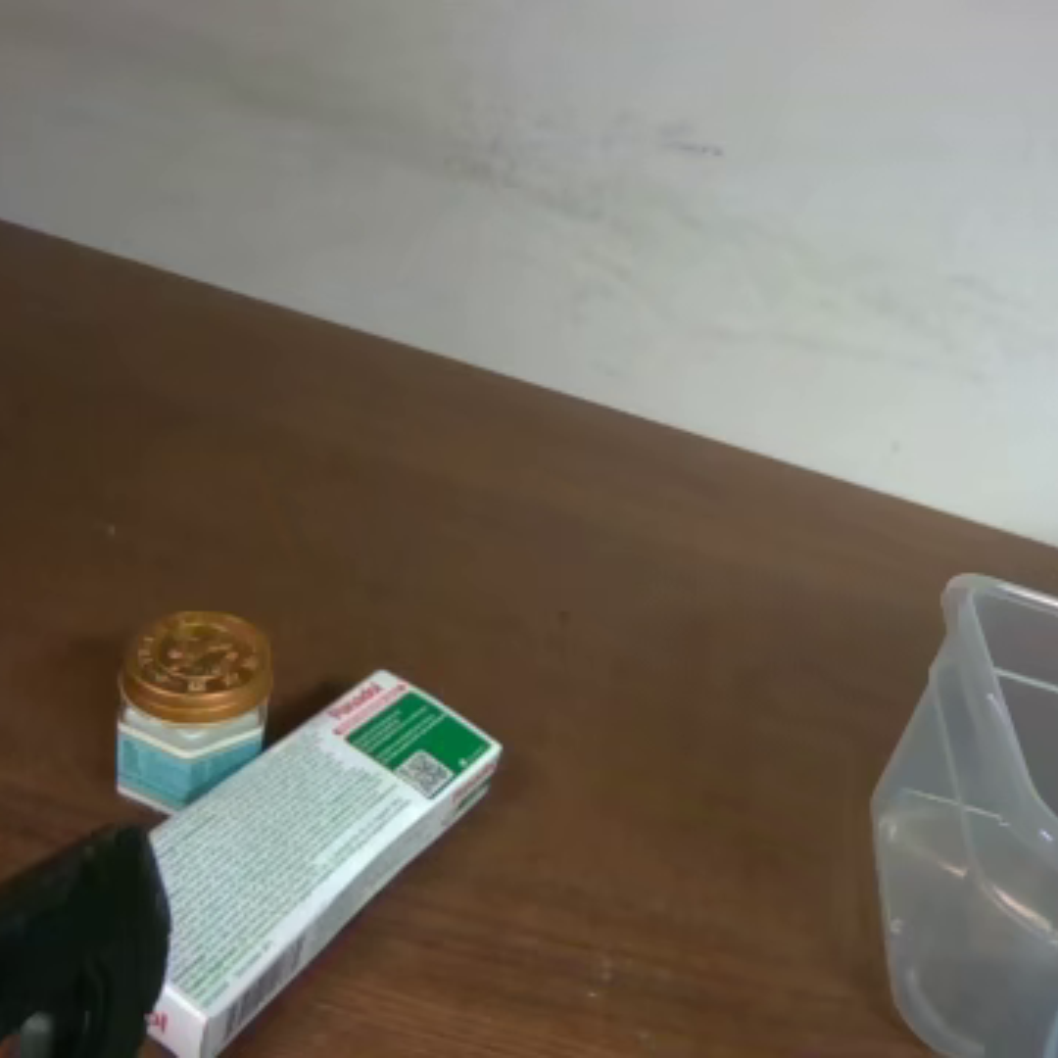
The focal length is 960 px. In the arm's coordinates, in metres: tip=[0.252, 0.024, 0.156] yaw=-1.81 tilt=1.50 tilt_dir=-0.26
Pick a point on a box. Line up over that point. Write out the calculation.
Box: pixel (283, 850)
Going straight down, the gripper lands: below the image
Error right in the image: about -0.053 m
Error up in the image: about 0.107 m
Image right, in the arm's axes = (cos(yaw), sin(yaw)) = (cos(-1.81), sin(-1.81)) = (-0.237, -0.972)
Image up, in the arm's axes = (-sin(yaw), cos(yaw)) = (0.972, -0.237)
Move = error right * image right + error up * image up = -0.053 * (-0.237, -0.972) + 0.107 * (0.972, -0.237) = (0.117, 0.026) m
Goal = tip + move = (0.252, 0.024) + (0.117, 0.026) = (0.369, 0.050) m
Distance to move = sqrt(0.117^2 + 0.026^2) = 0.120 m
Lined up to begin with (within 0.02 m)? 0.120 >= 0.02, so no
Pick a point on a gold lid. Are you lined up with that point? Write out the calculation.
Gold lid: pixel (198, 662)
Going straight down, the gripper lands: below the image
Error right in the image: about -0.091 m
Error up in the image: about 0.146 m
Image right, in the arm's axes = (cos(yaw), sin(yaw)) = (cos(-1.81), sin(-1.81)) = (-0.237, -0.972)
Image up, in the arm's axes = (-sin(yaw), cos(yaw)) = (0.972, -0.237)
Move = error right * image right + error up * image up = -0.091 * (-0.237, -0.972) + 0.146 * (0.972, -0.237) = (0.163, 0.054) m
Goal = tip + move = (0.252, 0.024) + (0.163, 0.054) = (0.415, 0.078) m
Distance to move = sqrt(0.163^2 + 0.054^2) = 0.172 m
Lined up (within 0.02 m)? 0.172 >= 0.02, so no
